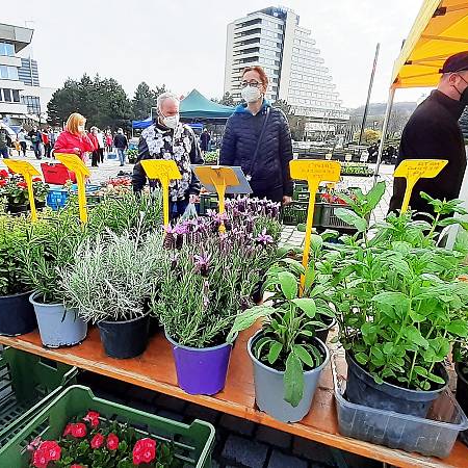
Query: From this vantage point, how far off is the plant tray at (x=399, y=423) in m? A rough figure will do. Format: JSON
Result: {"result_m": 0.87}
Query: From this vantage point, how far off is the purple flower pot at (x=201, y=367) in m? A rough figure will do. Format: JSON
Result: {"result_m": 0.98}
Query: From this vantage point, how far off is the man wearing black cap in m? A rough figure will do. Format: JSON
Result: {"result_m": 1.93}
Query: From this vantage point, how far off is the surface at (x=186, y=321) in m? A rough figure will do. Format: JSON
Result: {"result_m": 0.98}
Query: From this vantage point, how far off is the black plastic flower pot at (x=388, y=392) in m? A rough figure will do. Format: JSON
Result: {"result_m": 0.84}
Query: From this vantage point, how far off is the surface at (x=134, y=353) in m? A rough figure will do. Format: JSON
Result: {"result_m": 1.15}
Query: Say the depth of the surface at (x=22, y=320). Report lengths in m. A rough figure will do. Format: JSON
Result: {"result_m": 1.25}
